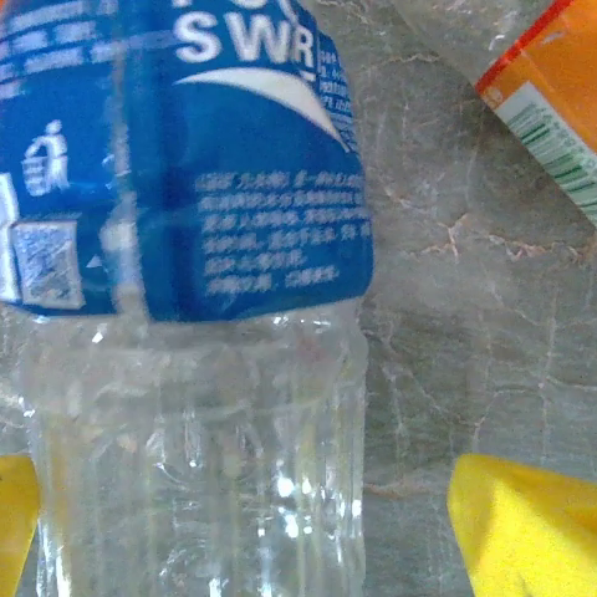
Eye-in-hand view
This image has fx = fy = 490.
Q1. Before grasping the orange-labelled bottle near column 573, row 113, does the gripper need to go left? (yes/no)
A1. no

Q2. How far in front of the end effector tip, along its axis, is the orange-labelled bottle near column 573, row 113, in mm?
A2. 14 mm

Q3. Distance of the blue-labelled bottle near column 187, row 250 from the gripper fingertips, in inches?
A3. 2.1 in

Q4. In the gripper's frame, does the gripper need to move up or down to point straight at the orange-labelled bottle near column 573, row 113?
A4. up

